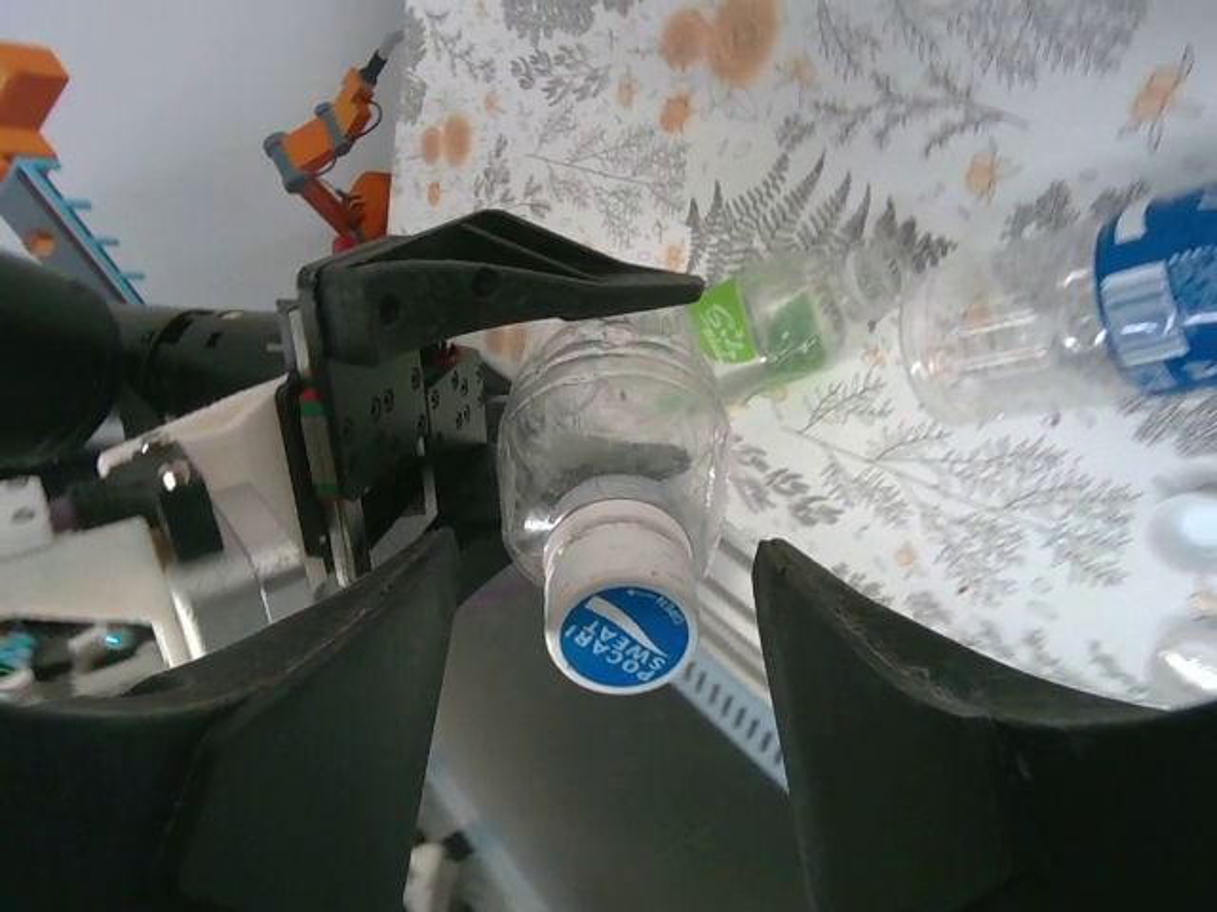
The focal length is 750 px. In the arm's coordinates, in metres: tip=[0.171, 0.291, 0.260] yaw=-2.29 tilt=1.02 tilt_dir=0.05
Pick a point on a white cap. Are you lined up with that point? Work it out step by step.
White cap: at (618, 555)
Spot straight below the gripper: (603, 549)
Error right in the image: about 0.011 m
Error up in the image: about 0.003 m
Image right, in the arm's axes = (cos(yaw), sin(yaw)) = (cos(-2.29), sin(-2.29)) = (-0.659, -0.752)
Image up, in the arm's axes = (-sin(yaw), cos(yaw)) = (0.752, -0.659)
Move = error right * image right + error up * image up = 0.011 * (-0.659, -0.752) + 0.003 * (0.752, -0.659) = (-0.005, -0.010) m
New position = tip + move = (0.171, 0.291) + (-0.005, -0.010) = (0.166, 0.281) m
Distance to move = sqrt((-0.005)^2 + (-0.010)^2) = 0.011 m
Lined up (within 0.02 m)? 0.011 < 0.02, so yes
